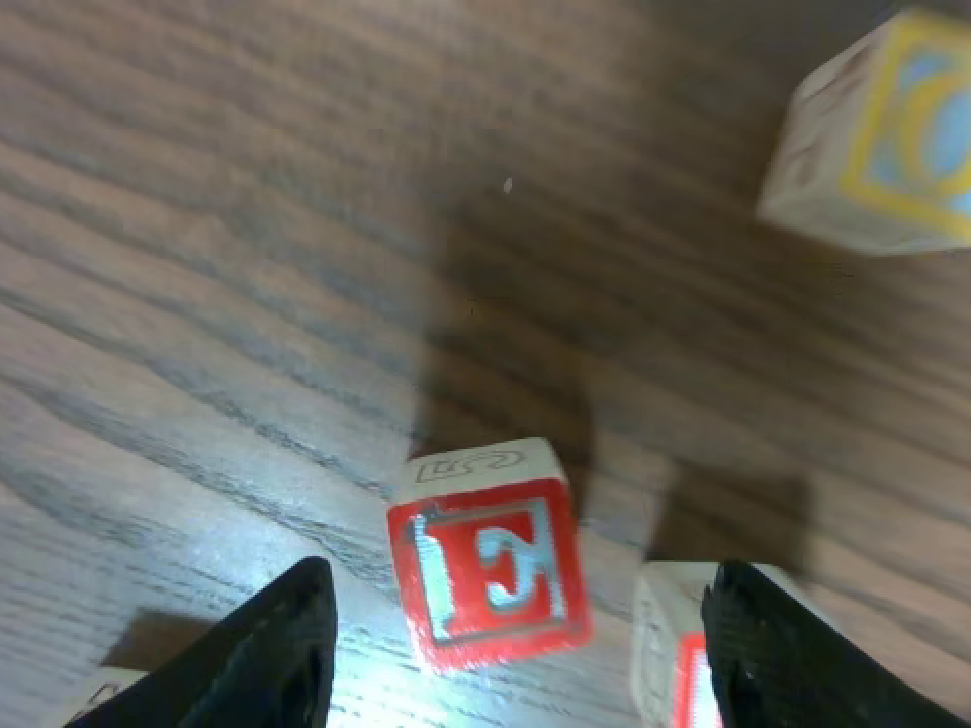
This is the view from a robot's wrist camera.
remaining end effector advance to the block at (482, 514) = 1.4 centimeters
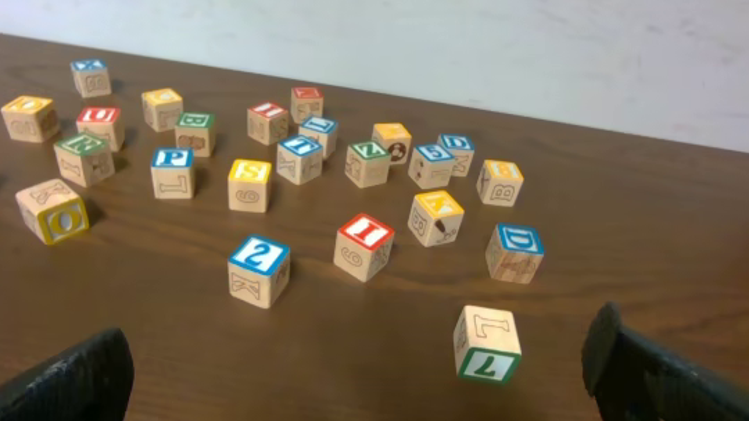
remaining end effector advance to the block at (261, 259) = 16.7 centimeters
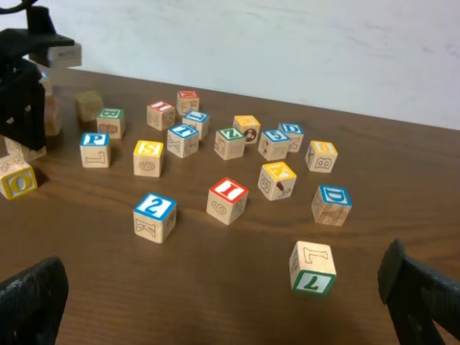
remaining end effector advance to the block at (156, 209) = 16.8 centimeters
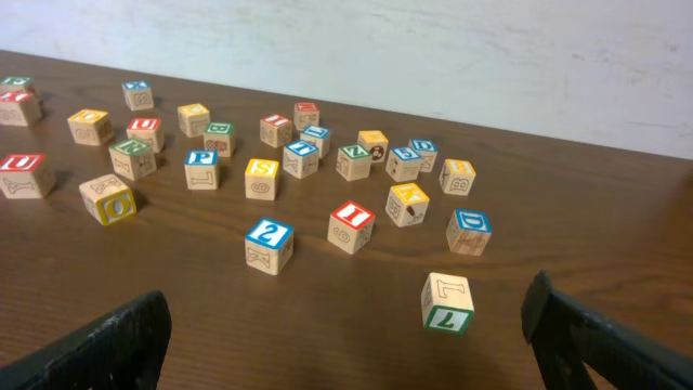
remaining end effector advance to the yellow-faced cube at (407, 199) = 24.0 centimeters
